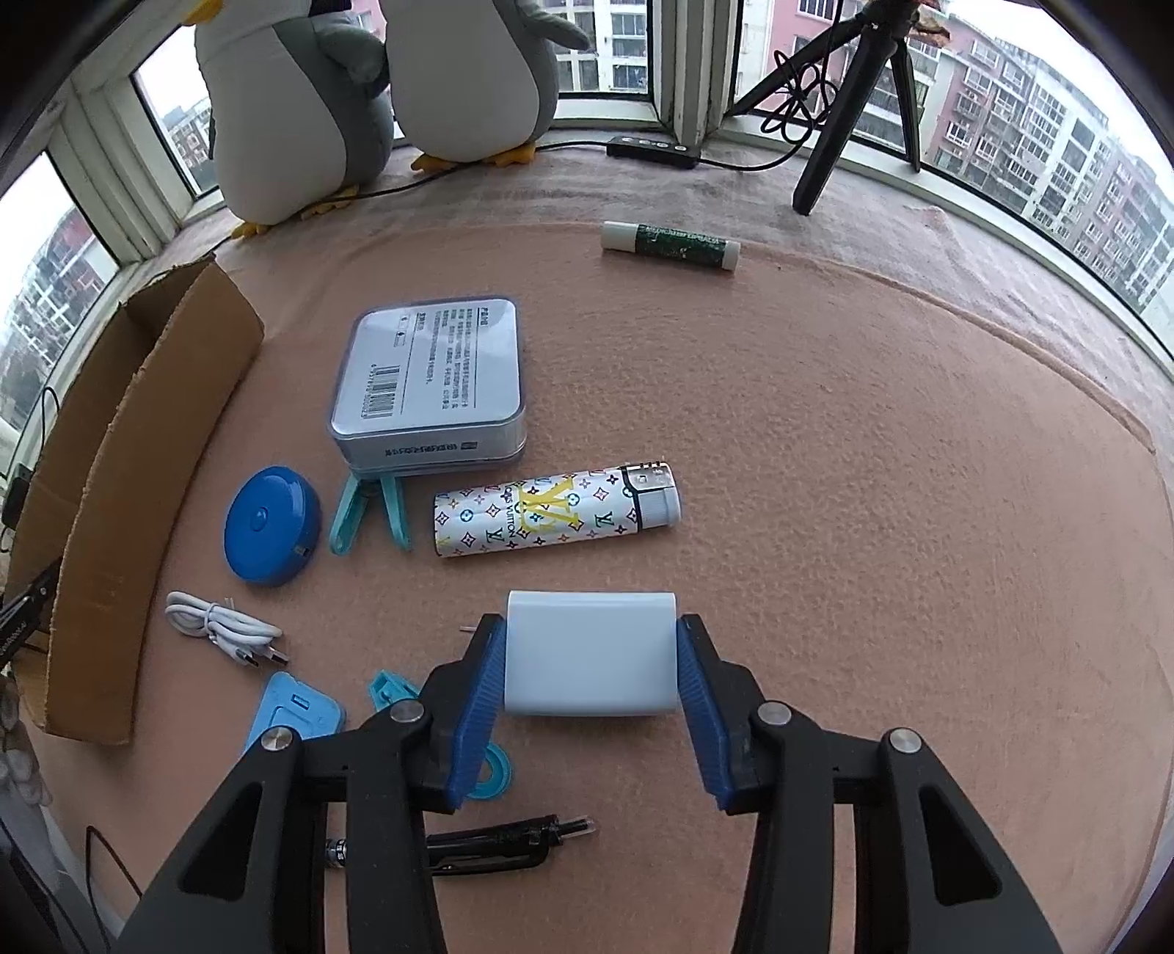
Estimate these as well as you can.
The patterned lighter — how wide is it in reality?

23 millimeters.

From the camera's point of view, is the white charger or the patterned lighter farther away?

The patterned lighter.

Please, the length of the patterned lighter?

82 millimeters.

